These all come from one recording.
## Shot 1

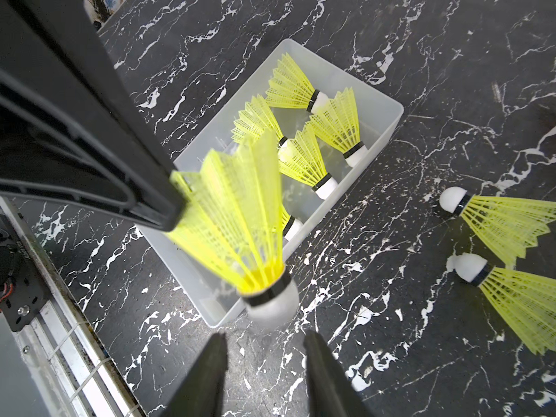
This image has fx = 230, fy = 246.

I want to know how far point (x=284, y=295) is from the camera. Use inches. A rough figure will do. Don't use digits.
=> Four inches.
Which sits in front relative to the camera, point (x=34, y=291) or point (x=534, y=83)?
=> Point (x=534, y=83).
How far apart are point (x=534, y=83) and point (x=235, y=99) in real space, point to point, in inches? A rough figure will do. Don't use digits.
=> Fourteen inches.
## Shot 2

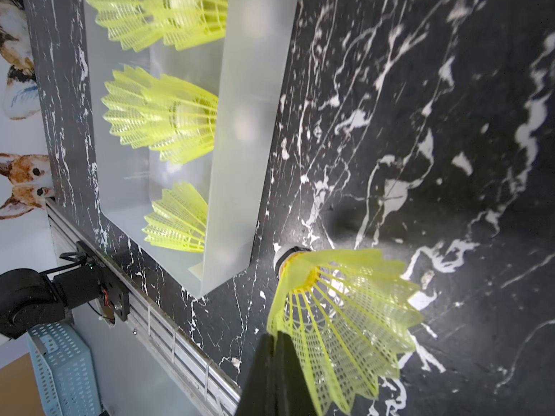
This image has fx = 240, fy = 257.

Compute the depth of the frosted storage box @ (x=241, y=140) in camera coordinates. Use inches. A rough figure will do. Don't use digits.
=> Six inches.
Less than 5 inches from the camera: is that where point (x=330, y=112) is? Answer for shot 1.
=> No.
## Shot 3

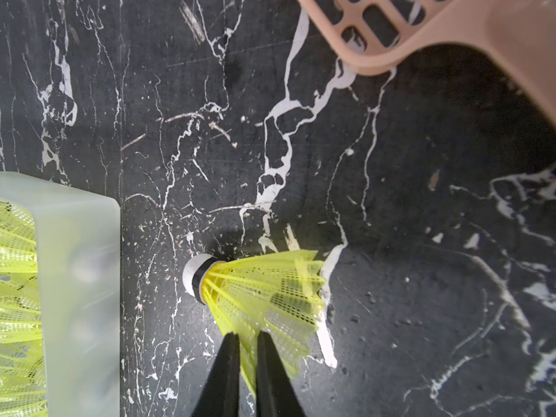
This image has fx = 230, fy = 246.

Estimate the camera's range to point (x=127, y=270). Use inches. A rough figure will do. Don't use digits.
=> Seven inches.
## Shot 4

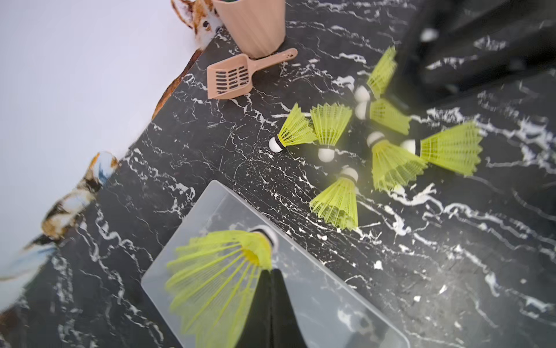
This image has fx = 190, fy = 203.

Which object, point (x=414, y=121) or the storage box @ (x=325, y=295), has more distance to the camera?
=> Point (x=414, y=121).
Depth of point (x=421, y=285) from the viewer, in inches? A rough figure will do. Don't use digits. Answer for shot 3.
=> Five inches.
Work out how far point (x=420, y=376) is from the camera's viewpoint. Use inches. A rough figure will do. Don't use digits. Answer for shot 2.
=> Six inches.
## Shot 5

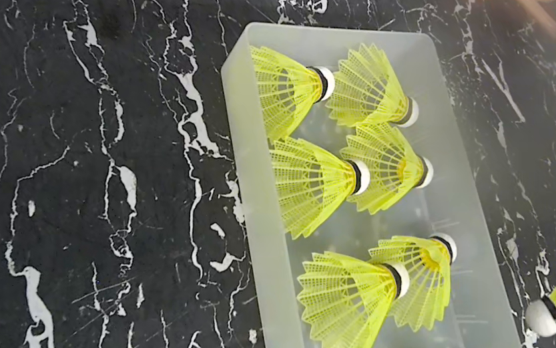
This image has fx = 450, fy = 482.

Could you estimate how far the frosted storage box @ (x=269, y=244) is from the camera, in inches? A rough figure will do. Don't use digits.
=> Eleven inches.
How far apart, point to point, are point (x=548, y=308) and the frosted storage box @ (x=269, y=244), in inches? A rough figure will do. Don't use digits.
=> Nine inches.
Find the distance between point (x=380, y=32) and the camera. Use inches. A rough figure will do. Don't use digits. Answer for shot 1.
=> Thirteen inches.
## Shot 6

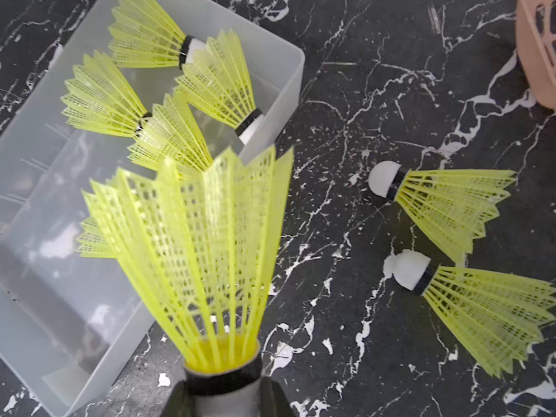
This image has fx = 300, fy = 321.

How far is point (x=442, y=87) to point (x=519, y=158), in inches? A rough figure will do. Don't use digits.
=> Three inches.
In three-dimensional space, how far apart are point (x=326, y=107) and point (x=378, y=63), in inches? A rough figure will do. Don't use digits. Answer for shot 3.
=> One inch.
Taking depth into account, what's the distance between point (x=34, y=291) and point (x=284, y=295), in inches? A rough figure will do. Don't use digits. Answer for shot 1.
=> Eighteen inches.
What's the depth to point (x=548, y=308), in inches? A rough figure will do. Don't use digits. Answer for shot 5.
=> Thirteen inches.
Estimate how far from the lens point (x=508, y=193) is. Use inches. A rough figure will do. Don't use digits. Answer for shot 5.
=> Seventeen inches.
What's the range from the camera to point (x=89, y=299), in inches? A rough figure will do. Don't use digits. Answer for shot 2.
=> Seventeen inches.
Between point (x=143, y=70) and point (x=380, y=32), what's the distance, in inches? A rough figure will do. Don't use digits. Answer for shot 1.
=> Sixteen inches.
